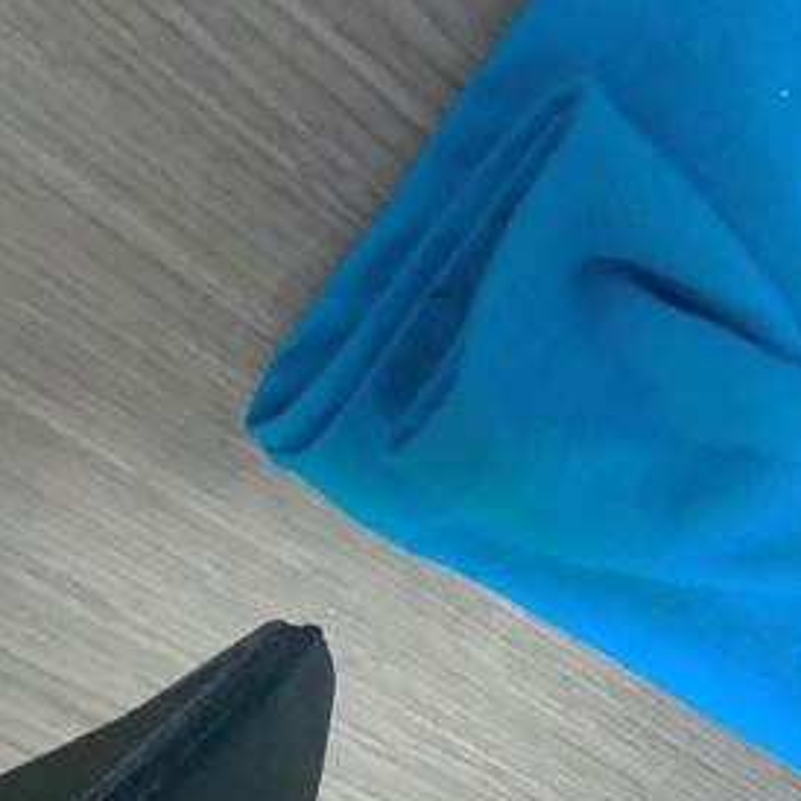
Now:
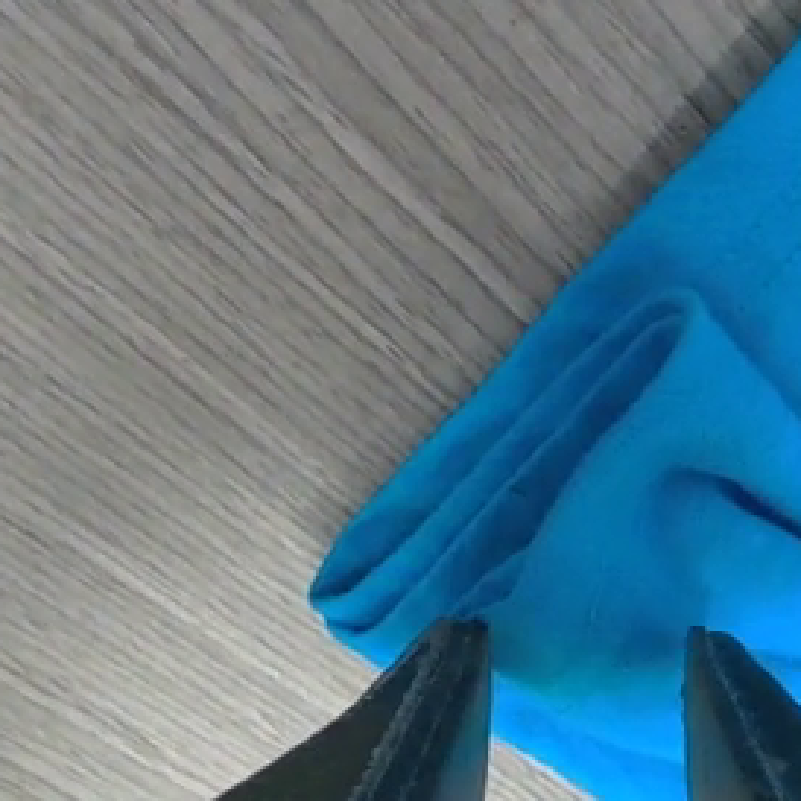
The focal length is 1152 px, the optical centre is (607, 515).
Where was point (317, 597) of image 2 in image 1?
[253, 425]
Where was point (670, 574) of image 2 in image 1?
[596, 368]
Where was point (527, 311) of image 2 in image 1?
[429, 120]
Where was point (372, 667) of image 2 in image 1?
[313, 501]
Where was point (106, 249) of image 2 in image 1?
[5, 84]
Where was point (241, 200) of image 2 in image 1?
[133, 22]
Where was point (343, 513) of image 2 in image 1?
[271, 345]
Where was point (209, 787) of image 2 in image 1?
[171, 646]
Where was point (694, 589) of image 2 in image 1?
[621, 382]
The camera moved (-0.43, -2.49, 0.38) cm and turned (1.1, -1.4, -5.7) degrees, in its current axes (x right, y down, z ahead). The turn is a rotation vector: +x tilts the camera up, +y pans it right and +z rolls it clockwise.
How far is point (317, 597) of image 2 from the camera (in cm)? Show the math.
In image 1: (253, 425)
Lens distortion: small
With the camera's turn undone = (253, 425) rotated by (-1.1, 1.4, 5.7) degrees = (294, 415)
Shift in y = 415 - 597 = -182 px
Pixels from centre = 415 - 515 = -100 px
Depth = (focal length · move down - pixels from centre · move ahead) / shift = (1152 · (-2.49) - (-100) · 0.38) / (-182) = (-2868.48 - (-38)) / (-182) = -2830.48 / (-182) = 15.6 cm
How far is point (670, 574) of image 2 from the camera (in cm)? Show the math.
In image 1: (596, 368)
Lens distortion: small
With the camera's turn undone = (596, 368) rotated by (-1.1, 1.4, 5.7) degrees = (638, 391)
Shift in y = 391 - 574 = -183 px
Pixels from centre = 391 - 515 = -124 px
Depth = (focal length · move down - pixels from centre · move ahead) / shift = (1152 · (-2.49) - (-124) · 0.38) / (-183) = (-2868.48 - (-47.12)) / (-183) = -2821.36 / (-183) = 15.4 cm
